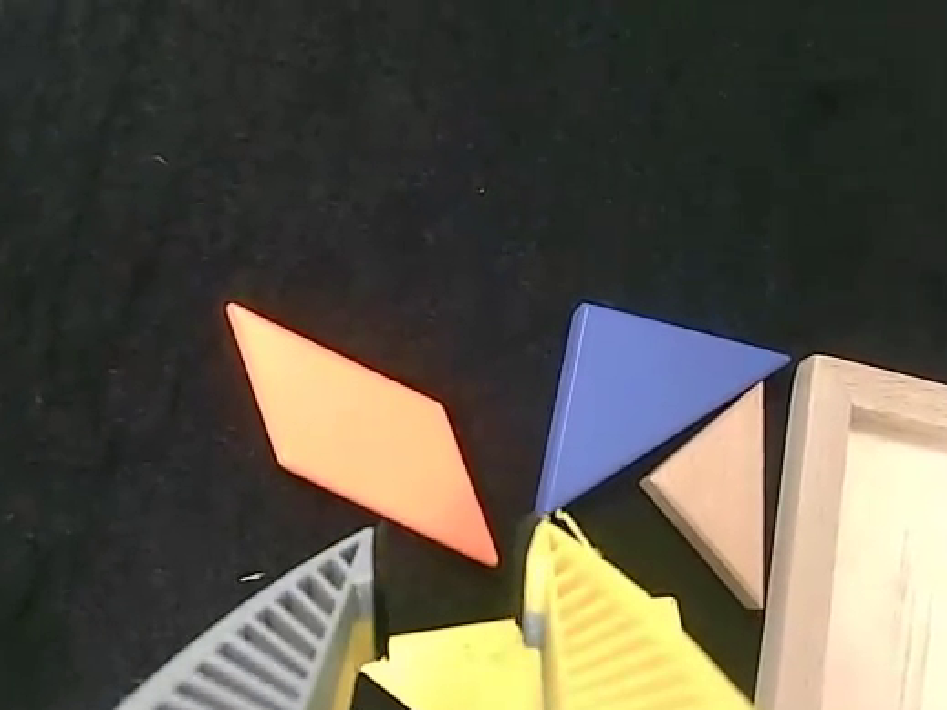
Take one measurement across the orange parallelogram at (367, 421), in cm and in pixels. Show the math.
True size: about 2.6 cm
Edges: (334, 491), (389, 377)
Apparent size = sqrt((389 - 334)^2 + (491 - 377)^2) = 127 px
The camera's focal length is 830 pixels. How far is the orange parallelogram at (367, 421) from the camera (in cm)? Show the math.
Distance = focal length * true size / apparent size = 830 * 2.6 / 127 = 17.0 cm
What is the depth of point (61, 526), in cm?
16.3
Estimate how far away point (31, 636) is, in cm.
15.9
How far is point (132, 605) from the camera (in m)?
0.16
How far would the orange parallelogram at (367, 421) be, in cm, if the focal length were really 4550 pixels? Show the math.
Distance = focal length * true size / apparent size = 4550 * 2.6 / 127 = 93.1 cm
